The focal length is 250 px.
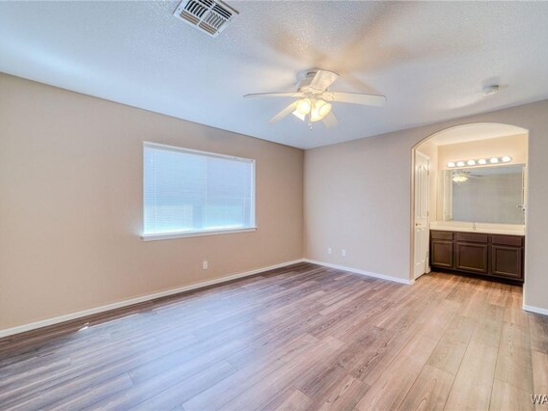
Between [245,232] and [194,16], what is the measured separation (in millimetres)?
3355

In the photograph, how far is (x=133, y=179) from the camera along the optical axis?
3.22 meters

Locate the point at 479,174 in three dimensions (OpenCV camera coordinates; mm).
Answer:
(4014, -608, 4787)

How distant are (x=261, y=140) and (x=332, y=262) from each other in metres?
2.85

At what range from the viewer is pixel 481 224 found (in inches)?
187

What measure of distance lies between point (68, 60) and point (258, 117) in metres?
2.06

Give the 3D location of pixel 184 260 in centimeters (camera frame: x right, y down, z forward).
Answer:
(-133, 81, 370)

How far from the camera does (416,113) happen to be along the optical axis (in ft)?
10.8

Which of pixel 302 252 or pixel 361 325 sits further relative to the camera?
pixel 302 252

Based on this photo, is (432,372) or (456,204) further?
(456,204)

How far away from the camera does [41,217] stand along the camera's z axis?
2.61 meters

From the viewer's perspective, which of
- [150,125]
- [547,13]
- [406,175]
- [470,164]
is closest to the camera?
[547,13]

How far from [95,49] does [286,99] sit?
183cm

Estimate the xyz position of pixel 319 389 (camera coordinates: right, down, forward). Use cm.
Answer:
(33, 131, 176)

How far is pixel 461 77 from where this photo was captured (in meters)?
2.36

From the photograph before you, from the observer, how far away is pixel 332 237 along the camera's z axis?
5.10 meters

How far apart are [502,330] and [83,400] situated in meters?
3.75

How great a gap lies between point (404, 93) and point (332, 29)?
1.41 meters

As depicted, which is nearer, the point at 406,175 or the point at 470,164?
the point at 406,175

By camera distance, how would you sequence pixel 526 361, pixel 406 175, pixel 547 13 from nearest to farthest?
pixel 547 13, pixel 526 361, pixel 406 175

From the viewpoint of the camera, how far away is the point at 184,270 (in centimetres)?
369

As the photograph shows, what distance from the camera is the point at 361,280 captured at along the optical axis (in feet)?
13.9

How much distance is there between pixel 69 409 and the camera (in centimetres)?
159
